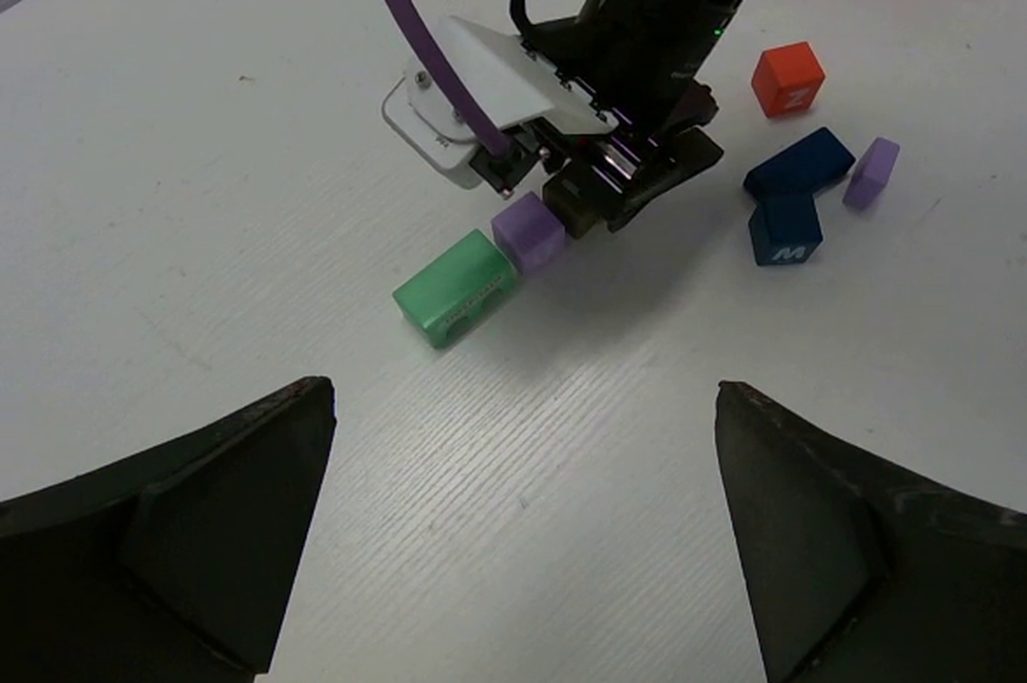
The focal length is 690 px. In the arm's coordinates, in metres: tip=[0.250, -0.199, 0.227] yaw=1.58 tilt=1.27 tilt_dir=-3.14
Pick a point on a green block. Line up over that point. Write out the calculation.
Green block: pixel (447, 298)
Where the gripper would land: (532, 512)
Gap right in the picture ≈ -0.046 m
Gap up in the picture ≈ 0.105 m
Picture right, in the arm's axes = (cos(yaw), sin(yaw)) = (cos(1.58), sin(1.58)) = (-0.009, 1.000)
Picture up, in the arm's axes = (-sin(yaw), cos(yaw)) = (-1.000, -0.009)
Move = gap right × picture right + gap up × picture up = -0.046 × (-0.009, 1.000) + 0.105 × (-1.000, -0.009) = (-0.105, -0.047) m
Target = tip + move = (0.250, -0.199) + (-0.105, -0.047) = (0.145, -0.246) m
Length of the move = √((-0.105)² + (-0.047)²) = 0.115 m
Lined up before the move (within 0.02 m)? 0.115 ≥ 0.02, so no
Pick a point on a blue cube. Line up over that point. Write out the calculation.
Blue cube: pixel (785, 225)
Where the gripper would land: (532, 512)
Gap right in the picture ≈ 0.137 m
Gap up in the picture ≈ 0.148 m
Picture right, in the arm's axes = (cos(yaw), sin(yaw)) = (cos(1.58), sin(1.58)) = (-0.009, 1.000)
Picture up, in the arm's axes = (-sin(yaw), cos(yaw)) = (-1.000, -0.009)
Move = gap right × picture right + gap up × picture up = 0.137 × (-0.009, 1.000) + 0.148 × (-1.000, -0.009) = (-0.149, 0.136) m
Target = tip + move = (0.250, -0.199) + (-0.149, 0.136) = (0.101, -0.063) m
Length of the move = √((-0.149)² + 0.136²) = 0.202 m
Lined up before the move (within 0.02 m)? 0.202 ≥ 0.02, so no
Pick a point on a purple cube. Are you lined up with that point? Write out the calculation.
Purple cube: pixel (529, 232)
Where the gripper would land: (532, 512)
Gap right in the picture ≈ -0.003 m
Gap up in the picture ≈ 0.143 m
Picture right, in the arm's axes = (cos(yaw), sin(yaw)) = (cos(1.58), sin(1.58)) = (-0.009, 1.000)
Picture up, in the arm's axes = (-sin(yaw), cos(yaw)) = (-1.000, -0.009)
Move = gap right × picture right + gap up × picture up = -0.003 × (-0.009, 1.000) + 0.143 × (-1.000, -0.009) = (-0.143, -0.004) m
Target = tip + move = (0.250, -0.199) + (-0.143, -0.004) = (0.107, -0.203) m
Length of the move = √((-0.143)² + (-0.004)²) = 0.143 m
Lined up (within 0.02 m)? 0.143 ≥ 0.02, so no
